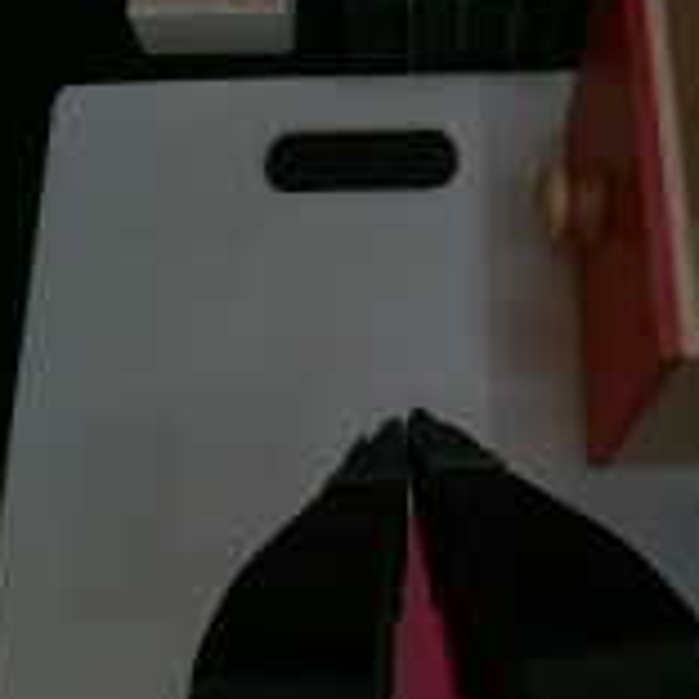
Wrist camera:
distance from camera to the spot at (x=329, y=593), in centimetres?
8.3
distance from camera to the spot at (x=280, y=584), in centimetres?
8.5
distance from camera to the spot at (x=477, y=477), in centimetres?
10.9
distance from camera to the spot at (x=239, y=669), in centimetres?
7.2
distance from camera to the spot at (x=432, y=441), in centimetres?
12.5
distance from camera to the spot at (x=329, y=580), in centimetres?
8.5
